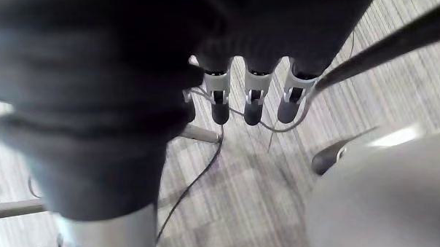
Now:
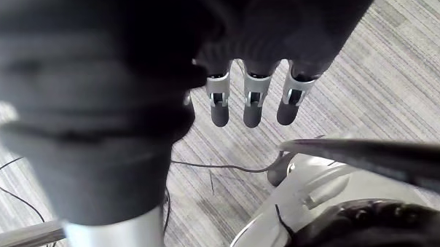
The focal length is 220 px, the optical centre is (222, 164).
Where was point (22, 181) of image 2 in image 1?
hidden
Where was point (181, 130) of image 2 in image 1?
on the gripper
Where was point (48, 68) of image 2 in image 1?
on the gripper
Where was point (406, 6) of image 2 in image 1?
out of view
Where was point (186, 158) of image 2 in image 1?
hidden
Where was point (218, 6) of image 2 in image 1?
on the gripper
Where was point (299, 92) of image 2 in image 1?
on the gripper
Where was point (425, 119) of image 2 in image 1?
out of view
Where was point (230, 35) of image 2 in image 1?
on the gripper
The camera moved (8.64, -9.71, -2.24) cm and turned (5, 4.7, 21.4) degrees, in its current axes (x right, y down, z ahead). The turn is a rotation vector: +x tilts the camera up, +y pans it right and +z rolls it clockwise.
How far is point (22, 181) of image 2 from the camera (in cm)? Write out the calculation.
Same point in image 1: hidden, so can't triangulate
Depth by eye ~ 82.1 cm
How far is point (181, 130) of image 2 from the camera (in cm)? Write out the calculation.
Same point in image 1: it moves with the camera, so can't triangulate
Depth by eye ~ 6.2 cm
